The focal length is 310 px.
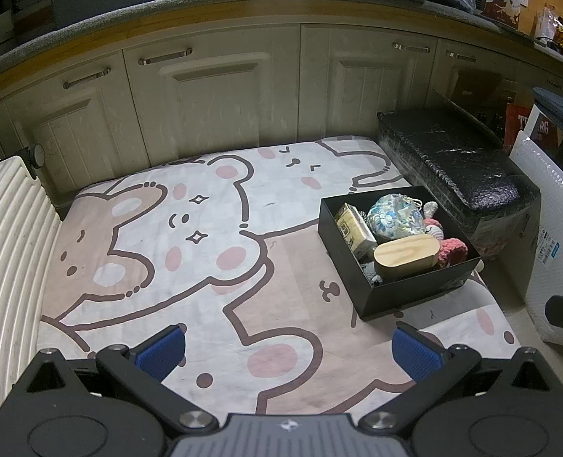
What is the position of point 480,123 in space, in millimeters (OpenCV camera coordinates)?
(445, -248, 579)

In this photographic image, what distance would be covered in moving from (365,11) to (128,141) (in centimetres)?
57.7

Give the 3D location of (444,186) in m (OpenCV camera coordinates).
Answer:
(0.306, -0.085, 0.534)

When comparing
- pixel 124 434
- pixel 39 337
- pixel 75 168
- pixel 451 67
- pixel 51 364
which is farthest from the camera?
pixel 451 67

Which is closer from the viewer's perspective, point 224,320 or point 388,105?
point 224,320

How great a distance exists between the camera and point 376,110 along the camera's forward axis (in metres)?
0.73

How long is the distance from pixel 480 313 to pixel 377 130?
1.764 ft

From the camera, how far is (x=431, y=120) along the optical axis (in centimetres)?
67.2

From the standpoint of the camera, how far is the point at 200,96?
0.61m

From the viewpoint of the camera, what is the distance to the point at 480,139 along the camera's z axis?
620mm

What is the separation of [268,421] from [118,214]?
610 mm

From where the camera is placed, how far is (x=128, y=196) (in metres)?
0.60

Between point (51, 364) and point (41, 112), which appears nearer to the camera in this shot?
point (51, 364)

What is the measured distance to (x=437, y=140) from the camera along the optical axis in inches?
24.21

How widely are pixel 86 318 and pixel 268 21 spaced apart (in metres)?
0.62

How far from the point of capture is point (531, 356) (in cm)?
6.9

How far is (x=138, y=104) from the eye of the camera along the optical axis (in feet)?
1.89

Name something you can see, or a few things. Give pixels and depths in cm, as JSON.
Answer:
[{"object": "blue floral pouch", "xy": [394, 215], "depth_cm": 45.0}, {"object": "tan carton", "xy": [355, 229], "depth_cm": 43.2}, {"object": "oval wooden box", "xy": [405, 254], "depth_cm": 37.8}, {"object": "pink crocheted doll", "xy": [451, 249], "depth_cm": 41.1}, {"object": "black open box", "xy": [409, 289], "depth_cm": 39.1}, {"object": "bear-print mat", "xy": [205, 251], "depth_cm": 49.5}]
